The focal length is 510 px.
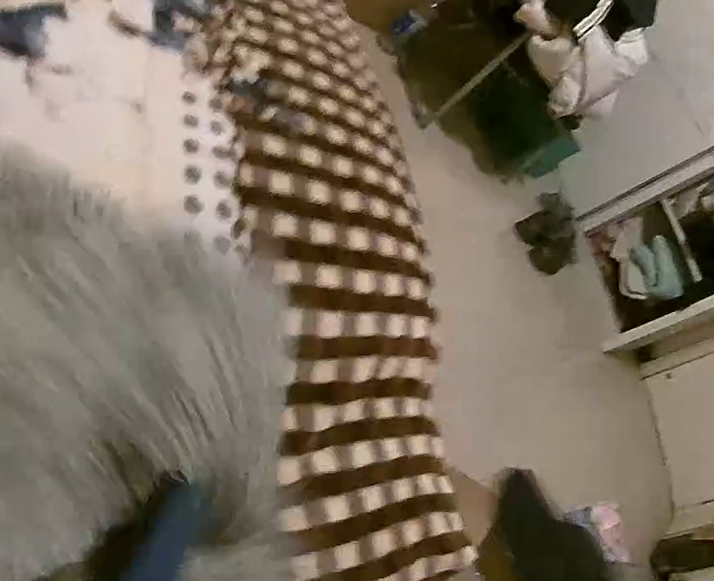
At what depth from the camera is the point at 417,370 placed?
1.163 ft

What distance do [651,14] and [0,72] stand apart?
1.897 metres

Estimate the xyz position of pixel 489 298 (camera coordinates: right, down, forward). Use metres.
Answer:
(0.435, 0.021, 1.603)

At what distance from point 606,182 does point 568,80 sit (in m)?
0.978

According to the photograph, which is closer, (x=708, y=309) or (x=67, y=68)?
(x=67, y=68)

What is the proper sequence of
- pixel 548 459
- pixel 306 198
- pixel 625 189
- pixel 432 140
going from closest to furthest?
pixel 306 198 < pixel 548 459 < pixel 432 140 < pixel 625 189

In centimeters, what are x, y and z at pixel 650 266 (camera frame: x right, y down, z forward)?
(140.4, -14.4, 210.4)

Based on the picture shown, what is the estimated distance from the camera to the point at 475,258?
163.3 centimetres

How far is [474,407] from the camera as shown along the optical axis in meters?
1.317

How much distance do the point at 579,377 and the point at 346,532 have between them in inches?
73.89

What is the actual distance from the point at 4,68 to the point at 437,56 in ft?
6.541

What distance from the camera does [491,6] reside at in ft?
4.635

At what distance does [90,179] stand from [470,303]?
4.508 feet

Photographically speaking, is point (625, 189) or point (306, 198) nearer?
point (306, 198)

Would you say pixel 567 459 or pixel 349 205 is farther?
pixel 567 459

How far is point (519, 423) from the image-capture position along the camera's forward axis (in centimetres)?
144.2

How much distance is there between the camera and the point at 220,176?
0.939ft

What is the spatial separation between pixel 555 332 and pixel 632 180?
924 millimetres

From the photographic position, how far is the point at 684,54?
1858 mm

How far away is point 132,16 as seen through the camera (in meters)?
0.292

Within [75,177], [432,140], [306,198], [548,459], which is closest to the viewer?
[75,177]

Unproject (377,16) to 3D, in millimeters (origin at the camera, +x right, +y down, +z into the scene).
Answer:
(85, -1089, 1770)

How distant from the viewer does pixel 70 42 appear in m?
0.250
